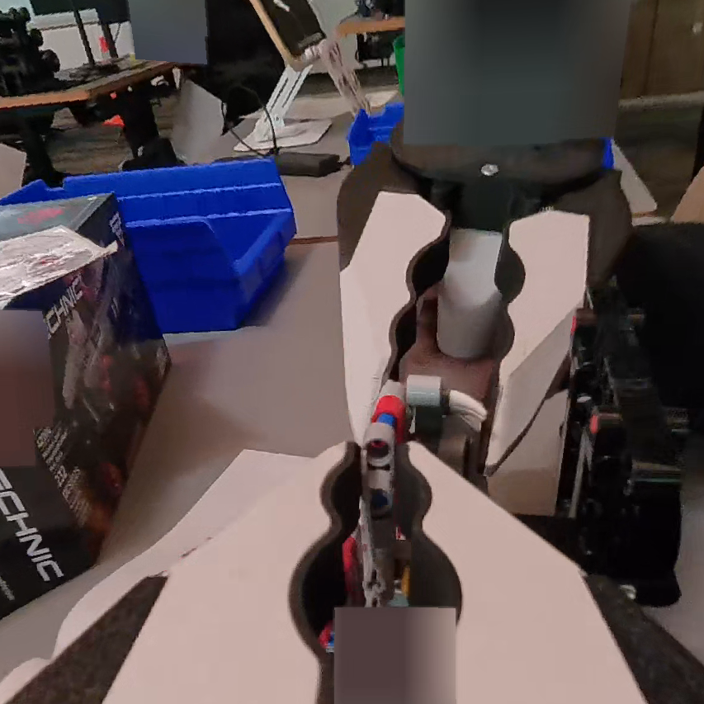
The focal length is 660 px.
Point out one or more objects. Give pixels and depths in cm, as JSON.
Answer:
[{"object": "box", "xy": [68, 484], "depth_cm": 36.5}]

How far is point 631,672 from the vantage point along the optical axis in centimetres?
7.2

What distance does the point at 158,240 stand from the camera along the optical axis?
2.021ft

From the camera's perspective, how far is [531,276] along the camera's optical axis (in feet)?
0.68

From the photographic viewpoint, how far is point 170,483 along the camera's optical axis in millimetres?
442

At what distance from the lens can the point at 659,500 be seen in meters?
0.13

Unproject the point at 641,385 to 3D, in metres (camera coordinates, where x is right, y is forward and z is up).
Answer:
(0.063, 0.143, -0.008)

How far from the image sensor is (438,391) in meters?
0.17

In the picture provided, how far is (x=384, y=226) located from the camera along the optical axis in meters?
0.23

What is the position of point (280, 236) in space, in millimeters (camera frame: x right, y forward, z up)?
(-71, 746, 109)

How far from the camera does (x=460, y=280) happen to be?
255 millimetres
